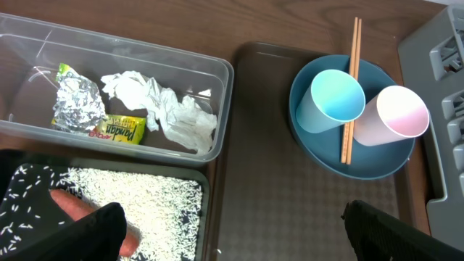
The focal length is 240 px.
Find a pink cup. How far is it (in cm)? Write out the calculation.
Pixel: (394, 119)
Endpoints: (383, 89), (394, 140)
Apparent size = sqrt((394 - 383)**2 + (140 - 89)**2) = 52 px
True size ~ 7.2 cm
Distance from the camera = focal length * true size / apparent size = 240 * 7.2 / 52 = 33.2 cm
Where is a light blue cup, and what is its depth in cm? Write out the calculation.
Pixel: (332, 104)
Endpoints: (296, 111), (360, 87)
Apparent size = sqrt((360 - 296)**2 + (111 - 87)**2) = 68 px
True size ~ 9.2 cm
Distance from the camera = focal length * true size / apparent size = 240 * 9.2 / 68 = 32.5 cm
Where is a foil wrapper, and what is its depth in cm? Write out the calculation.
Pixel: (80, 106)
Endpoints: (57, 97), (102, 101)
Apparent size = sqrt((102 - 57)**2 + (101 - 97)**2) = 45 px
True size ~ 6.1 cm
Distance from the camera = focal length * true size / apparent size = 240 * 6.1 / 45 = 32.5 cm
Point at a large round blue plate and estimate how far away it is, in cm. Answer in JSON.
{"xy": [378, 160], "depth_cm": 36.1}
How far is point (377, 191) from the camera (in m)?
0.365
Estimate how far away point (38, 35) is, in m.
0.294
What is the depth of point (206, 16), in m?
0.437
